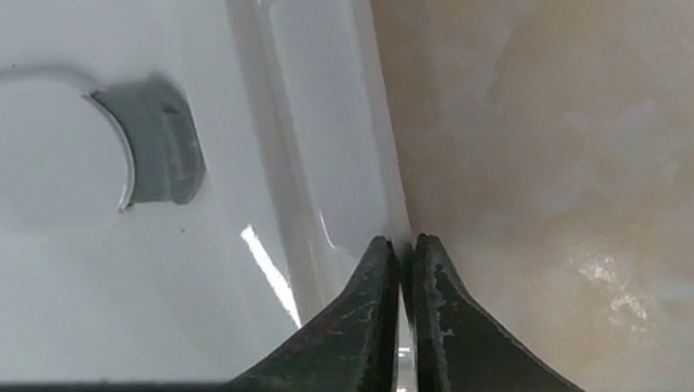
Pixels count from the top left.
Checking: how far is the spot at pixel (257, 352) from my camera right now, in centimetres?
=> around 18.1 cm
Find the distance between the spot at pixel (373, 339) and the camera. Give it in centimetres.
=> around 9.3 cm
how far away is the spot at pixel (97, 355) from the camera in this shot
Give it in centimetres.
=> around 19.5 cm
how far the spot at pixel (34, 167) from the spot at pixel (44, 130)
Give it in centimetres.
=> around 1.1 cm
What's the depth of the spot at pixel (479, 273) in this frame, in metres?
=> around 0.155 m
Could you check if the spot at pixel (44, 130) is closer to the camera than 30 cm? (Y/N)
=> Y
